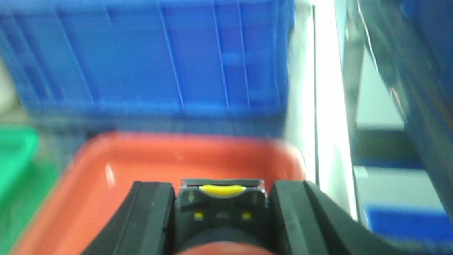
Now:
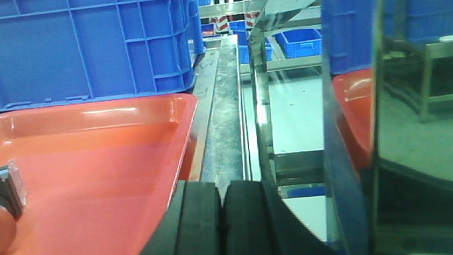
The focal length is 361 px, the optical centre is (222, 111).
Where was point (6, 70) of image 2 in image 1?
[99, 76]
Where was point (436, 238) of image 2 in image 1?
out of view
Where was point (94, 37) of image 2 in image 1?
[187, 52]
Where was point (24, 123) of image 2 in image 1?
[127, 152]
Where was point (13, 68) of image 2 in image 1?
[106, 74]
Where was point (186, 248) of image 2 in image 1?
on the gripper
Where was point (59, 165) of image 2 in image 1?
hidden
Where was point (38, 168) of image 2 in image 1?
hidden
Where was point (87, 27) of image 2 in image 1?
[181, 43]
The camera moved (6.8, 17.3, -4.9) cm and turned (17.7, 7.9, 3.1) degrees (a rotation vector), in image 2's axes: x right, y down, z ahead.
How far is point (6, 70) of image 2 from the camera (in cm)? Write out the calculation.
Match in image 1: (99, 76)
Lens distortion: small
With the camera's turn undone = (99, 76) rotated by (-17.7, -7.9, -3.1) degrees = (38, 199)
Disparity in y = 199 - 70 = 129 px
Pixels from centre = 199 - 111 = 88 px
Depth = (focal length × move down - pixels from centre × move ahead) / disparity = (361 × 17.3 - 88 × (-4.9)) / 129 = (6245.3 - (-431.2)) / 129 = 6676.5 / 129 = 51.8 cm
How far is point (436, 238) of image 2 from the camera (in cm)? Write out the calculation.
Match in image 1: out of view, so can't triangulate
Estimated depth ≈ 13.9 cm
